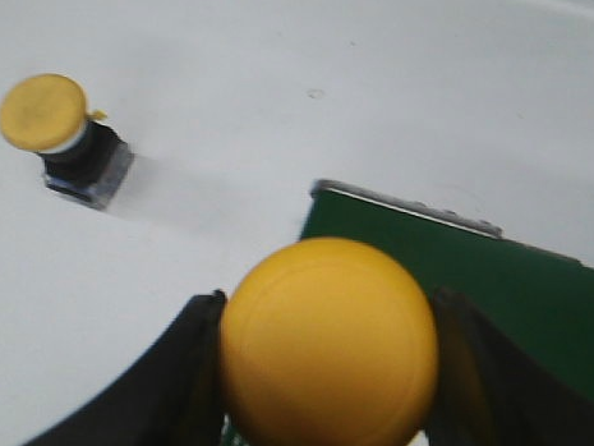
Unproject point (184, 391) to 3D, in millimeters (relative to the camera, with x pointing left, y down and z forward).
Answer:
(16, 23, 90)

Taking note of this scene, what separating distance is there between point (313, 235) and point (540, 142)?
158mm

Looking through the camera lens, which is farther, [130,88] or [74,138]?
[130,88]

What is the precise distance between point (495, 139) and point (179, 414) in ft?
0.959

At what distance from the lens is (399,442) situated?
0.343ft

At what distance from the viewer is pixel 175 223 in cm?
33.5

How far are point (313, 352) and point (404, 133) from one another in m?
0.256

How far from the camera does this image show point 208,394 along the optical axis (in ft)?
0.344

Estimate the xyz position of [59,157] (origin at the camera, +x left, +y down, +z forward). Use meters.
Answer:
(0.109, -0.030, 0.293)

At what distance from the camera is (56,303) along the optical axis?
0.324 m

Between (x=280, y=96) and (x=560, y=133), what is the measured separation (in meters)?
0.158

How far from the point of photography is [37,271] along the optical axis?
33.0 cm

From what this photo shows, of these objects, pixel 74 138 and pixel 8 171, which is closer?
pixel 74 138

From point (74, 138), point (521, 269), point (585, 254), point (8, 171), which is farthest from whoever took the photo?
point (8, 171)

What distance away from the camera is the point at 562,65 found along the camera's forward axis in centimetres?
35.6

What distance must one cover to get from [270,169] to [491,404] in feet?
0.863

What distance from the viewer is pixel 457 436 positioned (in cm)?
10.3

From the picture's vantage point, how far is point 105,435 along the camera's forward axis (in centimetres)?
7.5

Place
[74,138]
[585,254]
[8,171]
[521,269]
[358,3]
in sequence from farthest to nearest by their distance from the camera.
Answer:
[358,3] > [8,171] > [585,254] > [74,138] > [521,269]

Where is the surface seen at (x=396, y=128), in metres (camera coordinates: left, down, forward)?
(-0.056, -0.053, 0.346)

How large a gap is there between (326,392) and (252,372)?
0.013 meters

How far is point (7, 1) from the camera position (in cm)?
39.0

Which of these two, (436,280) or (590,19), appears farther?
(590,19)
